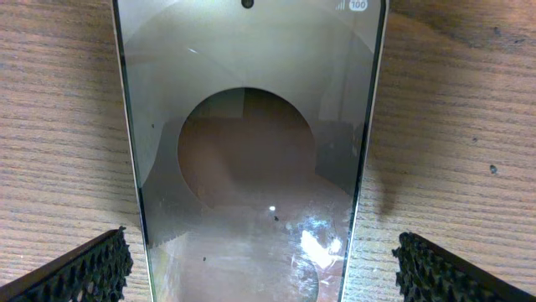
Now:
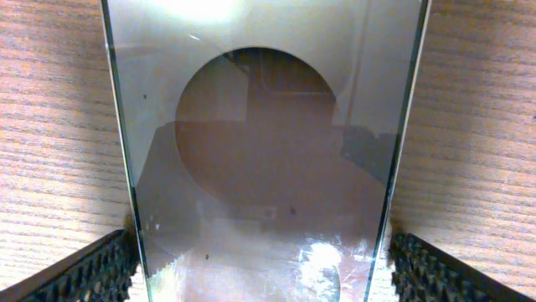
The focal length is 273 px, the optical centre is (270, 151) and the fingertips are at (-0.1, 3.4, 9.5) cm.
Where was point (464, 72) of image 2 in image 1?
[415, 103]
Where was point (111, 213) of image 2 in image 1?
[120, 209]
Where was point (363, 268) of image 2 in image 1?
[337, 266]
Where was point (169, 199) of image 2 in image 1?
[172, 197]
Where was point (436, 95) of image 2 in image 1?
[394, 121]
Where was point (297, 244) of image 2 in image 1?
[281, 247]
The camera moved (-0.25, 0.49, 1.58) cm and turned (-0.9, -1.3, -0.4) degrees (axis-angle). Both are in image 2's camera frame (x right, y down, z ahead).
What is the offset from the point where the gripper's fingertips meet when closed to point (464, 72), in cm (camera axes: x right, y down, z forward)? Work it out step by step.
Match in image 1: (415, 103)
Lens distortion: small
With the camera's turn undone = (415, 103) rotated by (0.9, 1.3, 0.4) degrees = (424, 99)
Parallax in x = 424 - 464 = -40 px
Pixels from centre = 424 - 270 = 154 px
Depth = (focal length × move right - pixels from centre × move ahead) / parallax = (273 × (-0.25) - 154 × 1.58) / (-40) = (-68.25 - 243.32) / (-40) = -311.57 / (-40) = 7.8 cm
Right of the camera = (x - centre x) × depth / focal length = (464 - 270) × 7.8 / 273 = 5.5 cm
Down from the camera = (y - centre y) × depth / focal length = (72 - 151) × 7.8 / 273 = -2.3 cm
From the fingertips = (right, down, depth) - fingertips = (5.5, -2.3, 7.8) - (-0.1, 3.4, 9.5) = (5.6, -5.7, -1.7) cm
Between the fingers? no
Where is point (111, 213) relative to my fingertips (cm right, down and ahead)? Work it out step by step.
Match in image 1: (120, 209)
Lens distortion: small
With the camera's turn undone = (120, 209) rotated by (0.9, 1.3, 0.4) degrees = (128, 203)
Parallax in x = 128 - 111 = 17 px
Pixels from centre = 128 - 270 = -142 px
Depth = (focal length × move right - pixels from centre × move ahead) / parallax = (273 × (-0.25) - (-142) × 1.58) / 17 = (-68.25 - (-224.36)) / 17 = 156.11 / 17 = 9.2 cm
Right of the camera = (x - centre x) × depth / focal length = (111 - 270) × 9.2 / 273 = -5.4 cm
Down from the camera = (y - centre y) × depth / focal length = (213 - 151) × 9.2 / 273 = 2.1 cm
From the fingertips = (right, down, depth) - fingertips = (-5.4, 2.1, 9.2) - (-0.1, 3.4, 9.5) = (-5.3, -1.3, -0.3) cm
Between the fingers? no
